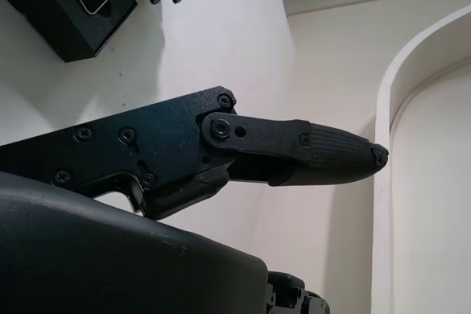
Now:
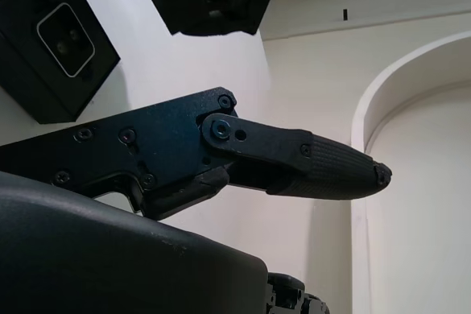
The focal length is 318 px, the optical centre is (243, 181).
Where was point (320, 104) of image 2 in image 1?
[344, 78]
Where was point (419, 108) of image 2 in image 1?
[451, 79]
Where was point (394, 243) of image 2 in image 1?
[418, 215]
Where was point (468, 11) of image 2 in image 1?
out of view
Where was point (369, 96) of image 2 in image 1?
[396, 66]
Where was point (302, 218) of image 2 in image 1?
[323, 191]
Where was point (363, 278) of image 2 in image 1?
[382, 245]
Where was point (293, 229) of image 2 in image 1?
[314, 202]
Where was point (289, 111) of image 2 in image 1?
[312, 86]
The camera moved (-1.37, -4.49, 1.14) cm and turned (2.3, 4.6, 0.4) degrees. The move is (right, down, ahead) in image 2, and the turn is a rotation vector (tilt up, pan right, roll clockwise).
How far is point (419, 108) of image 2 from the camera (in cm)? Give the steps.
Match in image 1: (451, 79)
Lens distortion: small
Corrected for the turn = (451, 79) rotated by (-2.3, -4.6, -0.4) degrees = (414, 96)
Shift in y = 96 - 108 = -12 px
Pixels from centre = 96 - 181 = -85 px
Depth = (focal length * move down - pixels from centre * move ahead) / shift = (318 * (-4.49) - (-85) * 1.14) / (-12) = (-1427.82 - (-96.9)) / (-12) = -1330.92 / (-12) = 110.9 cm
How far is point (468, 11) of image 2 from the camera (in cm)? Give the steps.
Match in image 1: out of view, so can't triangulate
Estimated depth ≈ 134.5 cm
